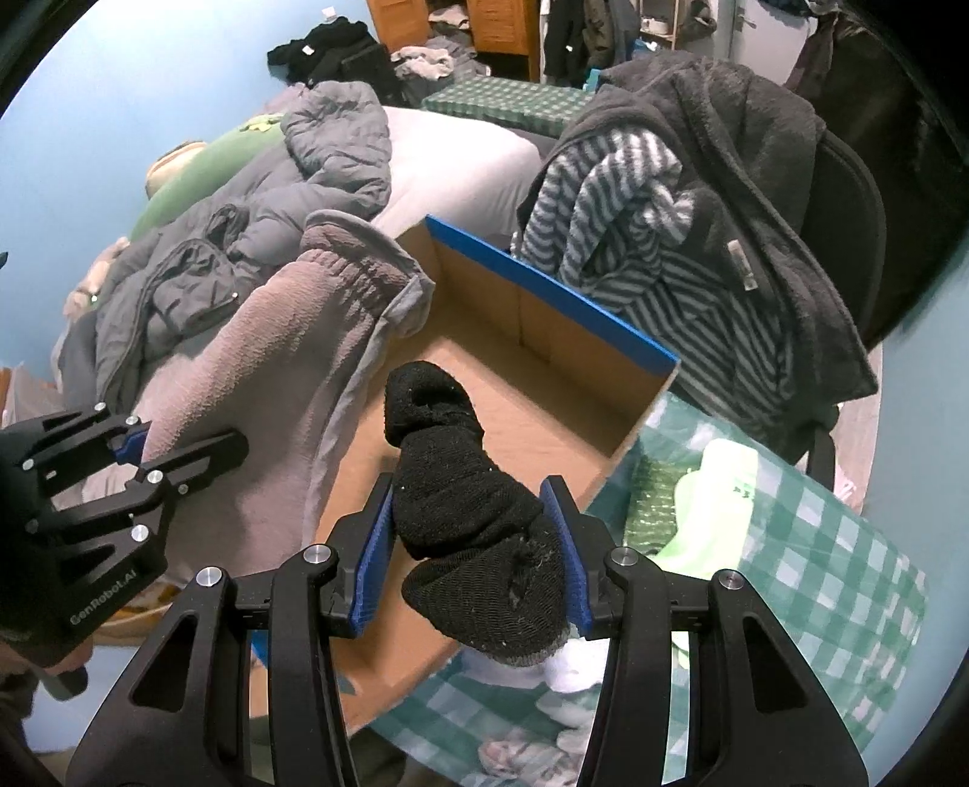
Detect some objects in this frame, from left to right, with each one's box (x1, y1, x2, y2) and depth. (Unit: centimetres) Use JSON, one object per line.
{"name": "grey puffer jacket", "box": [61, 82, 391, 412], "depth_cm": 68.9}
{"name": "green pillow", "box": [130, 114, 283, 242], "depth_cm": 94.3}
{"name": "cardboard box", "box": [317, 217, 678, 733], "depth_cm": 31.7}
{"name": "striped grey garment", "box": [512, 127, 793, 441], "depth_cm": 37.1}
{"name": "white sock", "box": [543, 639, 610, 694], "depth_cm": 17.8}
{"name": "light green sock", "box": [651, 439, 758, 666], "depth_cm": 23.7}

